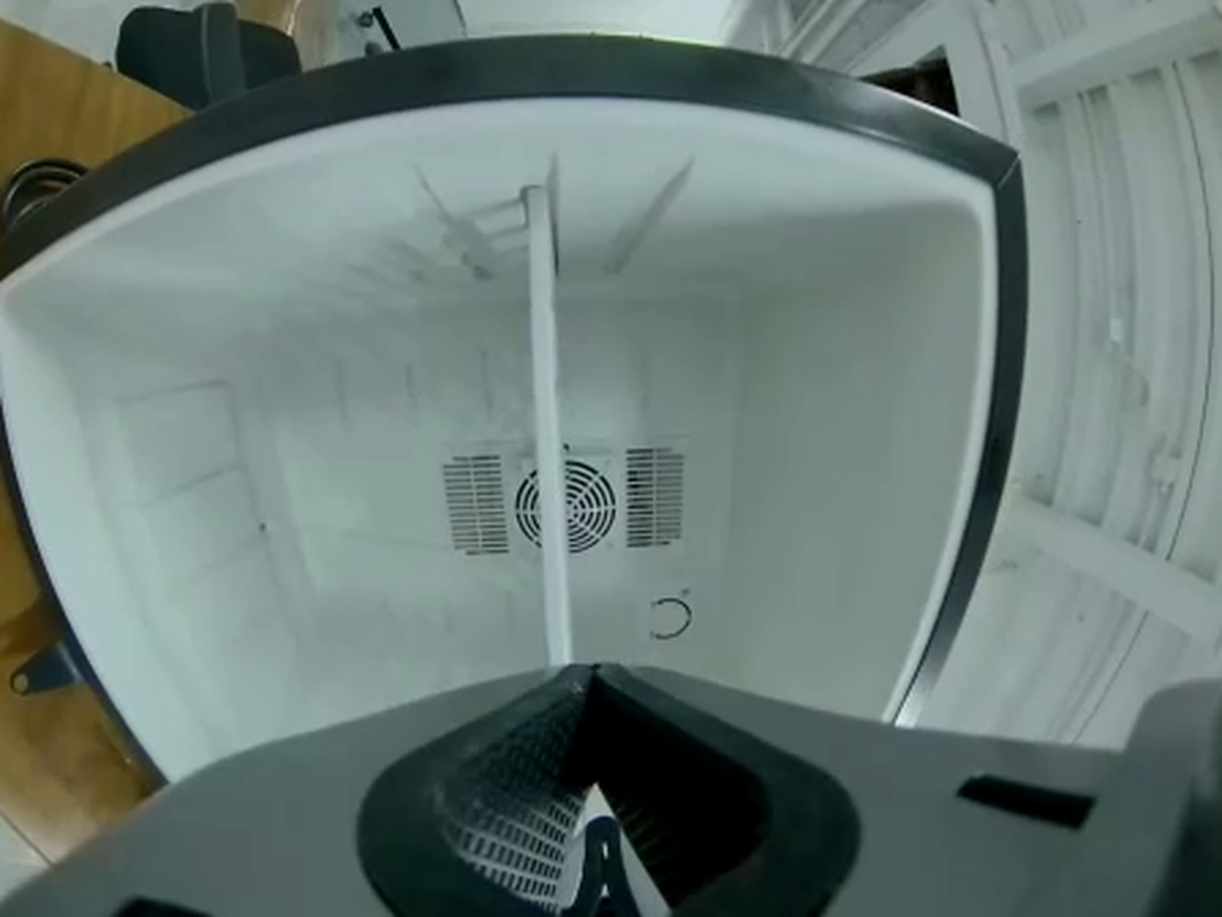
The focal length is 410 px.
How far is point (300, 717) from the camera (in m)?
0.290
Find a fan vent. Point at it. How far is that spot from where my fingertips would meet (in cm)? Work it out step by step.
Where the fingertips would meet: at (618, 665), depth: about 11.0 cm
Fan vent: at (651, 469), depth: about 32.5 cm
Forward = object depth - fingertip depth = 32.5 - 11.0 = 21.5 cm
Right of the fingertips: about 4.1 cm
Down from the fingertips: about -5.9 cm
Straight-line distance = sqrt(forward^2 + right^2 + down^2) = sqrt(21.5^2 + 4.1^2 + (-5.9)^2) = 22.7 cm
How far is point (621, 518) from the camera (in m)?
0.337
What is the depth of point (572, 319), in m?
0.291
